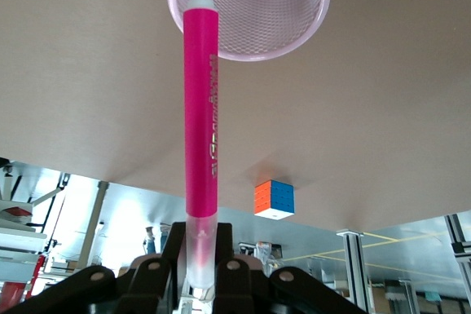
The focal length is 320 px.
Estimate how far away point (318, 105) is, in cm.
42.3
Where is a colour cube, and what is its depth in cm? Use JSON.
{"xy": [274, 198], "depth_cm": 64.3}
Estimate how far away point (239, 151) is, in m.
0.56
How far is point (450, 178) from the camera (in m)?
0.61
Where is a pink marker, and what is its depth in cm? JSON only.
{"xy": [201, 110], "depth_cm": 12.9}
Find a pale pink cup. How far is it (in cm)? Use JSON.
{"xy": [283, 20], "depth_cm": 22.3}
